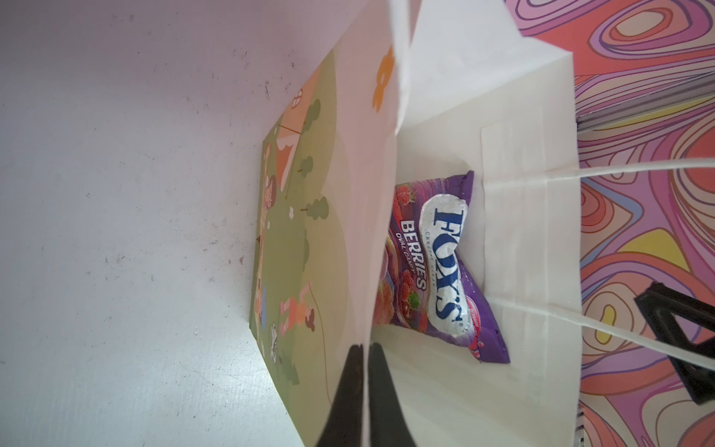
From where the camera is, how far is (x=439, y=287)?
0.586 ft

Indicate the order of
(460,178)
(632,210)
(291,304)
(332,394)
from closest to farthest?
(332,394) < (291,304) < (460,178) < (632,210)

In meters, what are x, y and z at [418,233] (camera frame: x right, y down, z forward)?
(0.043, 0.010, 0.185)

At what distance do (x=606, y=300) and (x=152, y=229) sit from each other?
0.96 m

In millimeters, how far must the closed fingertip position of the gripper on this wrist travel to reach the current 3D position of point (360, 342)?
18

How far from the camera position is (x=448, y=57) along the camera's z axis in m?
0.13

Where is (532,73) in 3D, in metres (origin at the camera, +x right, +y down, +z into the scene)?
(0.098, -0.077, 0.141)

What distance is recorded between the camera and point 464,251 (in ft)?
0.64

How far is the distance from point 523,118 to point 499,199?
0.156 ft

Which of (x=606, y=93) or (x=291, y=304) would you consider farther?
(x=606, y=93)

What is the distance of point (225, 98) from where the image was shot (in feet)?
0.97

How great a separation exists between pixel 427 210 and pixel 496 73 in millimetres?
87

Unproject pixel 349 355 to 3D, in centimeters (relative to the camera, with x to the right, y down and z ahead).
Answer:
(-0.3, 4.4, 8.6)

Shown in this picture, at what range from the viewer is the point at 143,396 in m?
0.25

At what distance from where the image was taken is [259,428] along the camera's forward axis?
0.30 meters

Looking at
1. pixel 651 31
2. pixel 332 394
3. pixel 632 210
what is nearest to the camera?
pixel 332 394

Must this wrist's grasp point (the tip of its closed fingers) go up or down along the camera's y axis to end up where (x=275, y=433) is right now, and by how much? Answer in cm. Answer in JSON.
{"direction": "down", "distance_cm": 19.6}

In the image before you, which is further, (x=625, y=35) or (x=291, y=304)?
(x=625, y=35)

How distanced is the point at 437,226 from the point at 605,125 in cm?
85.9

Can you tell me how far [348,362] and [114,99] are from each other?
333mm

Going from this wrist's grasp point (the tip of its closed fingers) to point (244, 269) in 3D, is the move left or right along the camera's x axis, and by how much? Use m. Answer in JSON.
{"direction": "left", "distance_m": 0.137}

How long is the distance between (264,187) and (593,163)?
89.9 cm

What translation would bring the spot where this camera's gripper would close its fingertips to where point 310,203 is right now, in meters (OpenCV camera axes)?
(-0.025, -0.059, 0.038)

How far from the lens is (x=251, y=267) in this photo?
0.30 m

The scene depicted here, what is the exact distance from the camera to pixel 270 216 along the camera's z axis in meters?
0.21

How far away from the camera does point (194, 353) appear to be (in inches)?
10.76

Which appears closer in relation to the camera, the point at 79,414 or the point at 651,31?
the point at 79,414
